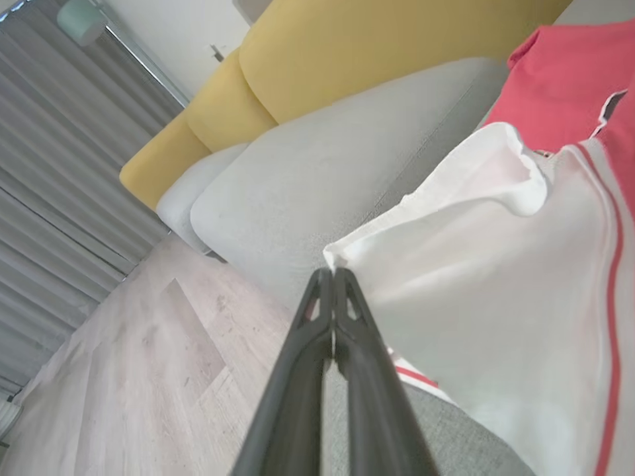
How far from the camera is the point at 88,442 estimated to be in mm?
1270

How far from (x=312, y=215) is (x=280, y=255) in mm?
84

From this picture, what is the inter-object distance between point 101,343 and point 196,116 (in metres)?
1.598

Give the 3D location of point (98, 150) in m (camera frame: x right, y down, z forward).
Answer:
(-1.920, -0.769, 2.893)

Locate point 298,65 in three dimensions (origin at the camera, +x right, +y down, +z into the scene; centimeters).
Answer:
(-6.0, -55.8, 106.0)

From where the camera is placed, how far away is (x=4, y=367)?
8.864ft

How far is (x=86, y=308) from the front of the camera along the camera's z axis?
2973 millimetres

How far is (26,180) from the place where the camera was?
8.764 ft

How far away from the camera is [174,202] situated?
1.718m

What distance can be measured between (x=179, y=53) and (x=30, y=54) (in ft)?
4.503

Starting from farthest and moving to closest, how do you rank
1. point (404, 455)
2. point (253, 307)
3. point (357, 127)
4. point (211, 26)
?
1. point (211, 26)
2. point (253, 307)
3. point (357, 127)
4. point (404, 455)

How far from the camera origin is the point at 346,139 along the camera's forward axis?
0.620 metres

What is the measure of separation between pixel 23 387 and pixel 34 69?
269.3 cm

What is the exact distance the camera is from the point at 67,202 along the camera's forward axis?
9.264ft

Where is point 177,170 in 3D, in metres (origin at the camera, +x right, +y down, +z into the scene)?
(-1.029, -0.495, 2.434)

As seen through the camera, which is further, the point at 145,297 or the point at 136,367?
the point at 145,297

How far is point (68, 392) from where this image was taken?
1.872 metres

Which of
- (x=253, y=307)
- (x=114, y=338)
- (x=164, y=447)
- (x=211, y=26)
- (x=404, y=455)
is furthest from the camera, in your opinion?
(x=114, y=338)

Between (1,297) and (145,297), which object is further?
(1,297)

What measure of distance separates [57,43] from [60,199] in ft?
4.156

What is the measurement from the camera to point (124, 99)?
9.657 ft

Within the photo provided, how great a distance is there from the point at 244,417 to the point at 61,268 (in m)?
2.907

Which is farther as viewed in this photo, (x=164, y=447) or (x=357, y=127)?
(x=164, y=447)
